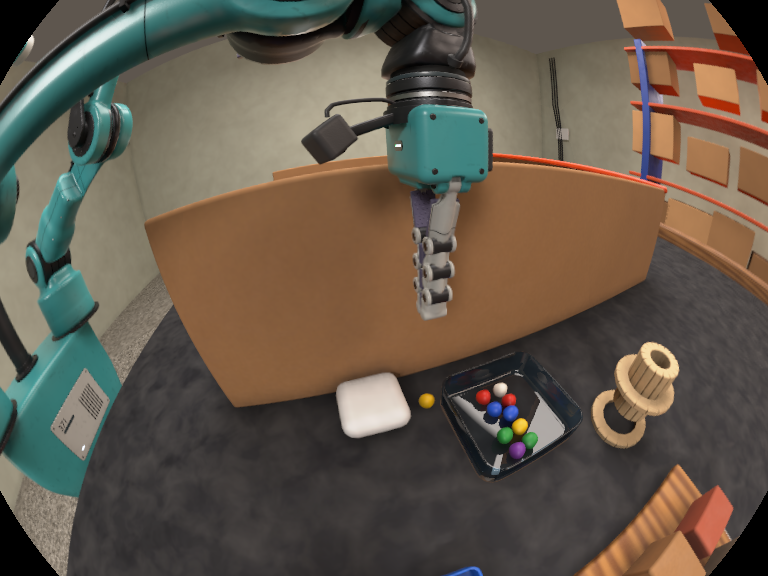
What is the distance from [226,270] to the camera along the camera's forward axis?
0.795 ft

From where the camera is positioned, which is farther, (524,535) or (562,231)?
(562,231)

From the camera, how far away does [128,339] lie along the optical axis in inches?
67.38

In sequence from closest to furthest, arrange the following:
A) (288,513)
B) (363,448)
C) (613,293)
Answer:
(288,513) < (363,448) < (613,293)

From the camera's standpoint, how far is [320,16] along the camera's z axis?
80mm

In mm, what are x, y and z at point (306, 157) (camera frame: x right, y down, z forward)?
(-1114, -1875, 3329)

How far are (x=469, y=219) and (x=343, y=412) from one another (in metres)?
0.28

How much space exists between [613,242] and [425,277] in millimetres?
495

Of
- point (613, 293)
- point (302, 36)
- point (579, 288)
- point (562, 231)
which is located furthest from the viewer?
point (613, 293)

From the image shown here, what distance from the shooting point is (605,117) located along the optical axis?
2459 millimetres

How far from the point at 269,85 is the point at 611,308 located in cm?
422.7

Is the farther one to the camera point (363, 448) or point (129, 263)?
point (129, 263)

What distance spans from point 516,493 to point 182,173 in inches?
179.54

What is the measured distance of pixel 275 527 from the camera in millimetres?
185

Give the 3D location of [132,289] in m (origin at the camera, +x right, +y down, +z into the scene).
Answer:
(-3.598, 0.021, 2.512)

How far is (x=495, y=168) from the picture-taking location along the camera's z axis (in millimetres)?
266

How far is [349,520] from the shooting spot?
0.20 meters

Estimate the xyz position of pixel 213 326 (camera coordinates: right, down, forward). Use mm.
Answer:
(-205, 46, 266)

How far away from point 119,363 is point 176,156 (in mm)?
3022

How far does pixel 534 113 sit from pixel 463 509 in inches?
229.28

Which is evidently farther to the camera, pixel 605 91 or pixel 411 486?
pixel 605 91

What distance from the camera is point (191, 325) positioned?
0.842ft

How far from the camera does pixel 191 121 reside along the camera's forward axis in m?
2.52
